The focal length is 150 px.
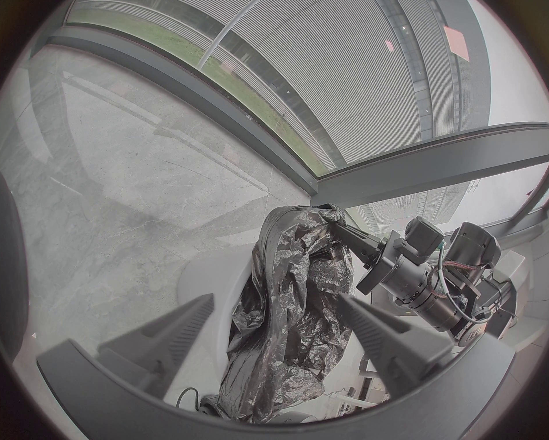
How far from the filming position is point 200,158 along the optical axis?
0.342 meters

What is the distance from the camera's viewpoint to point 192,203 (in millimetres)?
316

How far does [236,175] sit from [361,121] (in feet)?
1.494

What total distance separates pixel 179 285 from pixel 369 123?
71.4cm

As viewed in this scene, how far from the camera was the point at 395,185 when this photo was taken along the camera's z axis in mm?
452

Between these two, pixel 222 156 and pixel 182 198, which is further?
pixel 222 156

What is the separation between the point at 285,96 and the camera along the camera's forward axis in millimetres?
378

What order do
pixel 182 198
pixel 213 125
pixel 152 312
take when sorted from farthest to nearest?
pixel 213 125 → pixel 182 198 → pixel 152 312

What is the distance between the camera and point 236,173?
42.0 centimetres

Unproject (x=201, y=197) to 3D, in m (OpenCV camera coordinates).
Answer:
(-0.173, -0.053, 0.334)

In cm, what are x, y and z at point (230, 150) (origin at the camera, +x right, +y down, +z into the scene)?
(-13.2, -20.9, 41.8)

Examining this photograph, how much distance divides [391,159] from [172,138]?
2.433ft

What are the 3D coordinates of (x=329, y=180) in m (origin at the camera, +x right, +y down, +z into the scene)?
(0.260, -0.188, 0.672)

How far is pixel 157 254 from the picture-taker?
24.3 centimetres

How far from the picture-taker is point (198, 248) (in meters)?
0.310

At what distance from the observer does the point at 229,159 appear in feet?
1.341

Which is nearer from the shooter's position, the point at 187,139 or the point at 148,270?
the point at 148,270

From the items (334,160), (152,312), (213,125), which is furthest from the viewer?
(334,160)

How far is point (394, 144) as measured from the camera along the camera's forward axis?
454mm

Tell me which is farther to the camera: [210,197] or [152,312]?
[210,197]

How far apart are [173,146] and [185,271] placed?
28.7cm

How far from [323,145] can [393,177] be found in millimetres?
298

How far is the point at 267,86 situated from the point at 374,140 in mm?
422
